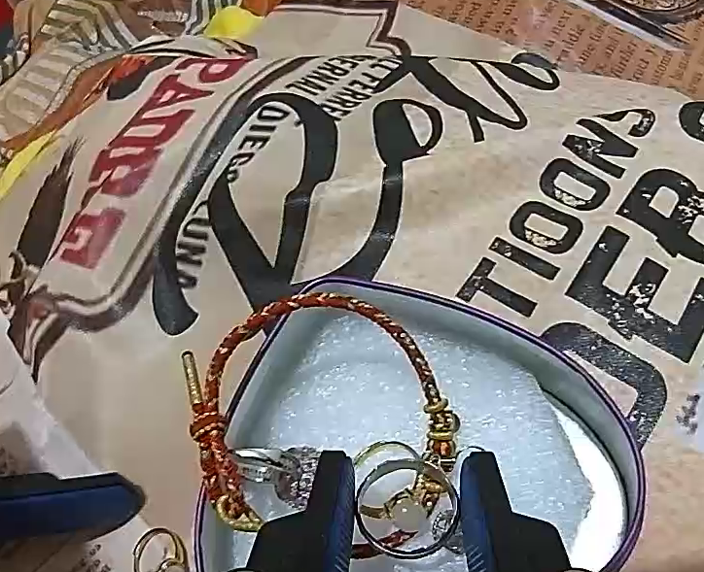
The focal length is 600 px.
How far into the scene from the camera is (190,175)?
8.59 inches

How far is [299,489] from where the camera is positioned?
132mm

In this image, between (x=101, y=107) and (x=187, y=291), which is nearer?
(x=187, y=291)

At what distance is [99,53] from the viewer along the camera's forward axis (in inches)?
27.57

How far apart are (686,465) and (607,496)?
3.7 cm

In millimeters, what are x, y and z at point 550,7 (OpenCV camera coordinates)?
(119, -175, 329)

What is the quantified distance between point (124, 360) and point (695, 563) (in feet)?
0.599

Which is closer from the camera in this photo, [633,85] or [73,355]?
[73,355]

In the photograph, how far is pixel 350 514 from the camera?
102 mm

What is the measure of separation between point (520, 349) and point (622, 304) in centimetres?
4.3

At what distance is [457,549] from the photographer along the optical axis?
0.388ft

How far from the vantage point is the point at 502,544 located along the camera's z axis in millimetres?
84

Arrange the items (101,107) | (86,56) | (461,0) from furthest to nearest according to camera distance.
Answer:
1. (86,56)
2. (461,0)
3. (101,107)

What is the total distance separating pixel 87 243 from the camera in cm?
21.0

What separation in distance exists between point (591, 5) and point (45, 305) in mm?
343

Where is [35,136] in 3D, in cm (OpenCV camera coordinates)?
(-37.1, -17.8, 61.9)

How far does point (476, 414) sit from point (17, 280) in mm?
206

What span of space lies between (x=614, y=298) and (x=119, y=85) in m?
0.241

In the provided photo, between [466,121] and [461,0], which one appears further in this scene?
[461,0]

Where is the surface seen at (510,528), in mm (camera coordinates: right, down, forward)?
(25, 39, 88)

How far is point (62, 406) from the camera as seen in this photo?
0.184 m

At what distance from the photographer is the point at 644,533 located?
0.421 ft

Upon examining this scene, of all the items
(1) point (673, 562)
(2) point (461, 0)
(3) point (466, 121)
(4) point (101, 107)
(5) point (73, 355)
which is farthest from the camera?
(2) point (461, 0)
